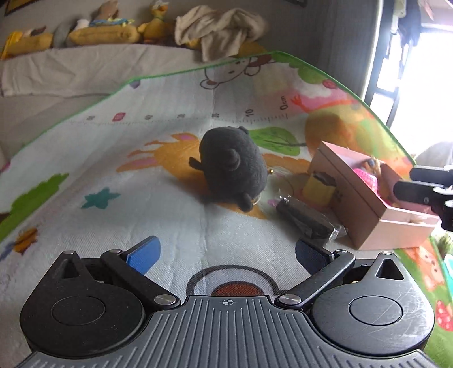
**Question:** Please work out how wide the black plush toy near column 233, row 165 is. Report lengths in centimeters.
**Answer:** about 6.6 cm

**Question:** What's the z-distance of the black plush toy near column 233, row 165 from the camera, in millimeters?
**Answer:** about 200 mm

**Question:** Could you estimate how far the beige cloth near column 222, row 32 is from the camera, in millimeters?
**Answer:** about 795 mm

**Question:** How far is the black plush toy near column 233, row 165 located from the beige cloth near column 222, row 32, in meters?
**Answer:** about 0.916 m

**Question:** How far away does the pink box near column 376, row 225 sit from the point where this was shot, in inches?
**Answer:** about 7.8 in

